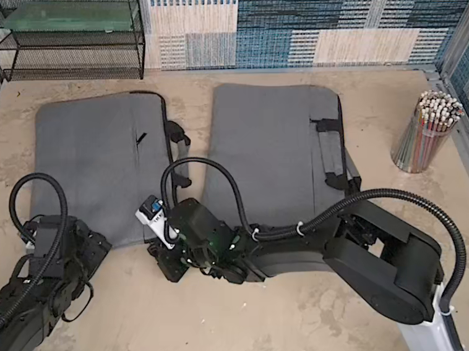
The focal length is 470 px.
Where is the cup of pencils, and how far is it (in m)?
(435, 114), 0.900 m
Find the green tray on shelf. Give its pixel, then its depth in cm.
(72, 17), 95.1 cm
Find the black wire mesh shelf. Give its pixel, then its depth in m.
(50, 9), 0.996 m
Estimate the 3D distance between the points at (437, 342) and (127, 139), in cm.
69.3
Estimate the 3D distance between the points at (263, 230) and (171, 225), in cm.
14.8
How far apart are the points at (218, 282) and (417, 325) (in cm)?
29.2
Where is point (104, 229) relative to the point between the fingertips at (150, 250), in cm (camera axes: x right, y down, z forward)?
-9.2, -3.7, 1.7
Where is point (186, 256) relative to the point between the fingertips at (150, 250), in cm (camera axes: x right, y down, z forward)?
7.6, -2.3, -11.9
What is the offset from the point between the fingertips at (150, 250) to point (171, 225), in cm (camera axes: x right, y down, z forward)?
5.5, -8.9, -17.8
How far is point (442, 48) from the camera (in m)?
1.233
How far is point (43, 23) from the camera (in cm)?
95.4
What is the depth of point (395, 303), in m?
0.507
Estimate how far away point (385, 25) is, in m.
1.172
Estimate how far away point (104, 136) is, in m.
1.045
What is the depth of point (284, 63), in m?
1.266
